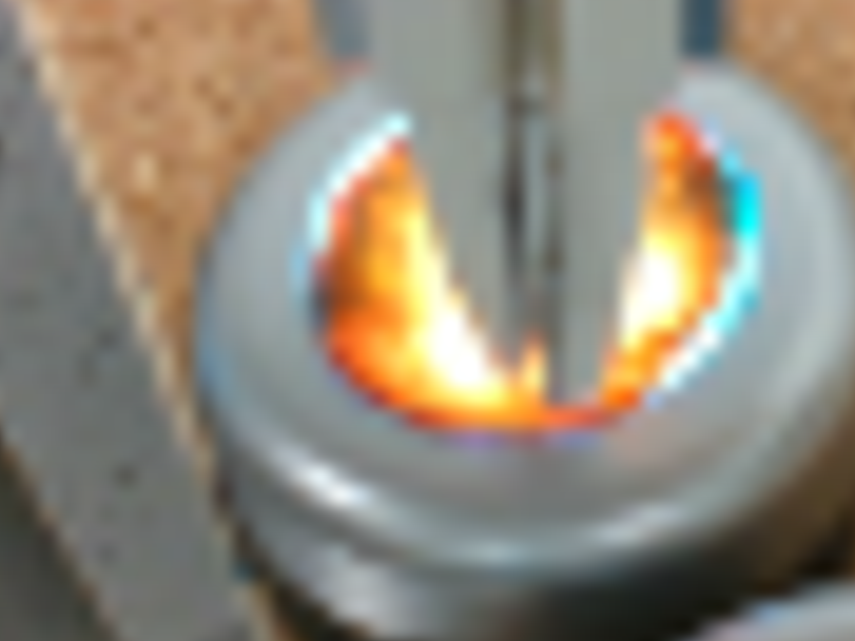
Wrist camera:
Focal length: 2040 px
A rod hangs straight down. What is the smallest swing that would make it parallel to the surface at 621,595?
21 deg

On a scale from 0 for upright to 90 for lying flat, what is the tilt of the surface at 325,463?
60 deg

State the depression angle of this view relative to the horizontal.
54 deg

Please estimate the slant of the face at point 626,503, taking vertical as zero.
58 deg

